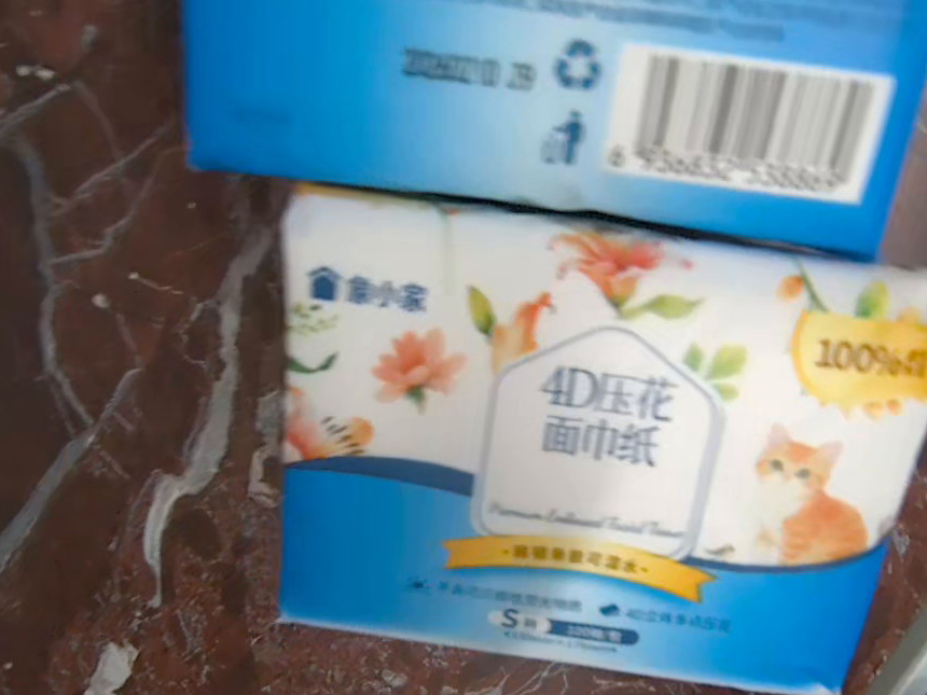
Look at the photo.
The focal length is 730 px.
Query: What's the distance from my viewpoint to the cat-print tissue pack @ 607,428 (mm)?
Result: 140mm.
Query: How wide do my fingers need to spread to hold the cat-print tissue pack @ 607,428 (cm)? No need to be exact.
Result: 9cm.
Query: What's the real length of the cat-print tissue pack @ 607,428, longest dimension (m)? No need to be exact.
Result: 0.12m.
